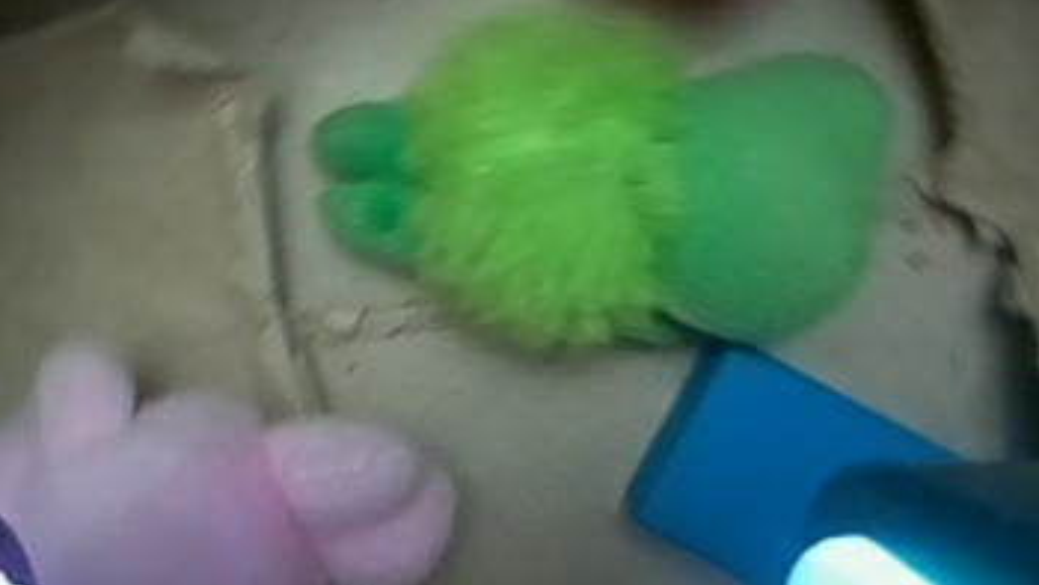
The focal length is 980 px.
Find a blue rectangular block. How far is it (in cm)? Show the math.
Pixel: (758, 435)
Edge pixels: (734, 575), (833, 389)
Apparent span = sqrt((833 - 734)**2 + (575 - 389)**2) = 211 px
True span ~ 2.7 cm
Depth = focal length * true span / apparent span = 980 * 2.7 / 211 = 12.5 cm
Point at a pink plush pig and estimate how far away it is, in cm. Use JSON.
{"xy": [191, 530], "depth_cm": 11.1}
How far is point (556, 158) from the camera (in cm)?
11.1
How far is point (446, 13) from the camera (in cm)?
14.3
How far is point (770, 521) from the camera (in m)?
0.124
